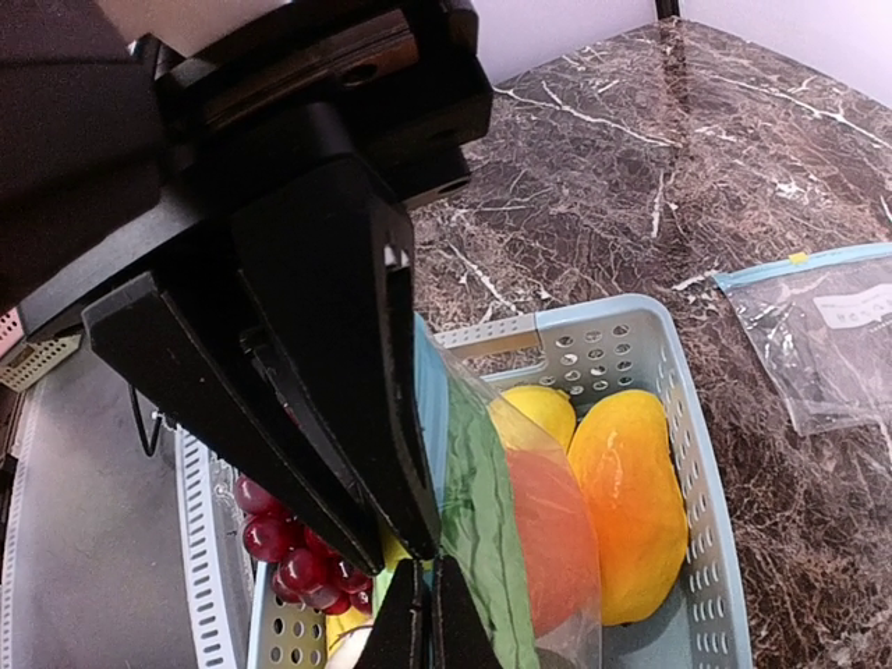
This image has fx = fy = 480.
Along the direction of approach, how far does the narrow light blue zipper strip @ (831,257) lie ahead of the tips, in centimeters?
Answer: 20.4
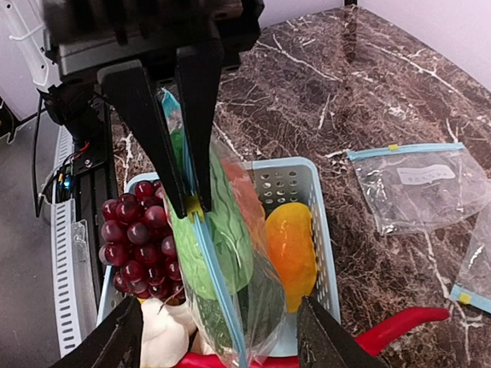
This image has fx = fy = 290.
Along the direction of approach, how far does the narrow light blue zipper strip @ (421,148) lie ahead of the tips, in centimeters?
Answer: 27.0
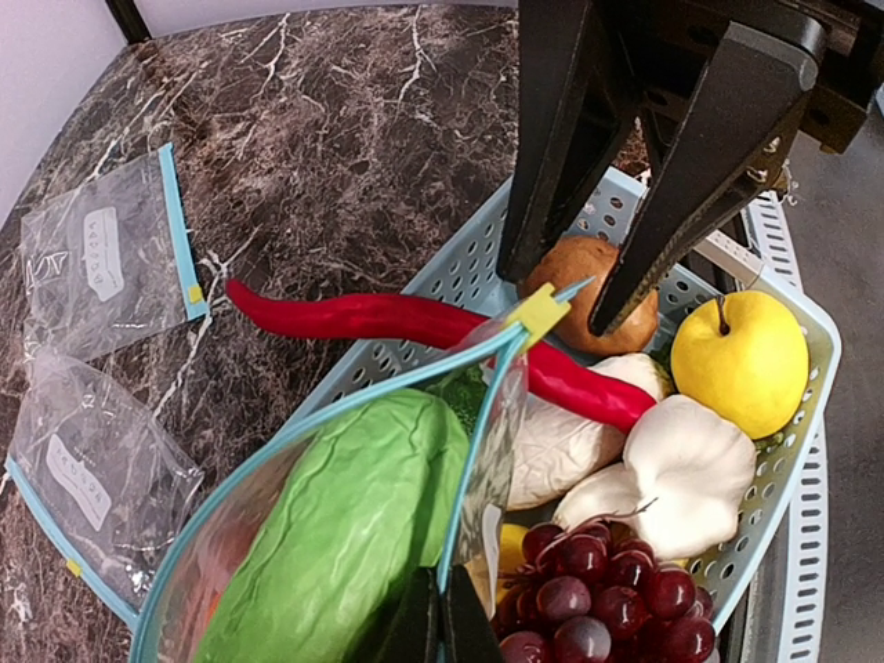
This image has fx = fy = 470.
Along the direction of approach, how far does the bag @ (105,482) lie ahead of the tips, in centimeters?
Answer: 13.7
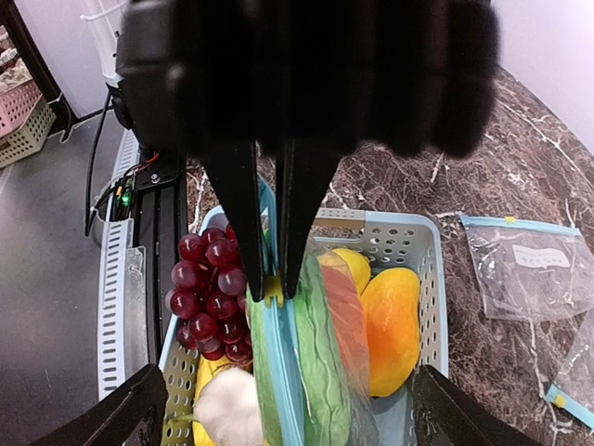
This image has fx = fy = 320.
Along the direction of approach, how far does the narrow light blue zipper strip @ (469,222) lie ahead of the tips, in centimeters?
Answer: 25.0
